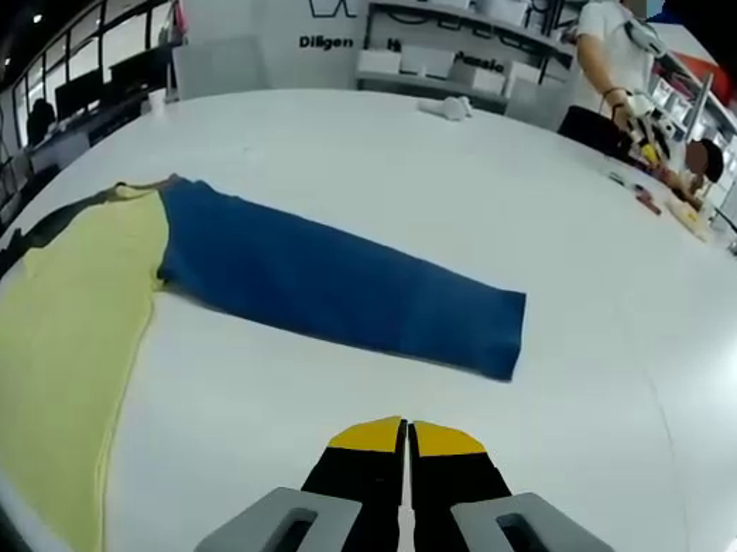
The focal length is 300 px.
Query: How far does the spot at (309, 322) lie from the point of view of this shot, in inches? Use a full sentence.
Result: From the lens, the spot at (309, 322) is about 7.8 inches away.
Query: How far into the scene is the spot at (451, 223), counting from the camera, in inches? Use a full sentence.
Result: Along the camera's viewing axis, the spot at (451, 223) is 11.9 inches out.
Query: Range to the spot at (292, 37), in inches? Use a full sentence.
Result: The estimated depth of the spot at (292, 37) from the camera is 72.4 inches.
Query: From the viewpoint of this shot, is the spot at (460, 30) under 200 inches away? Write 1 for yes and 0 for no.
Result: 1
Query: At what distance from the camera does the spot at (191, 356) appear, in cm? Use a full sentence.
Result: Relative to the camera, the spot at (191, 356) sits at a depth of 17.3 centimeters.
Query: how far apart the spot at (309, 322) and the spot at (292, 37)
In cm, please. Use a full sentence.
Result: Between the spot at (309, 322) and the spot at (292, 37), the distance is 267.3 centimeters.
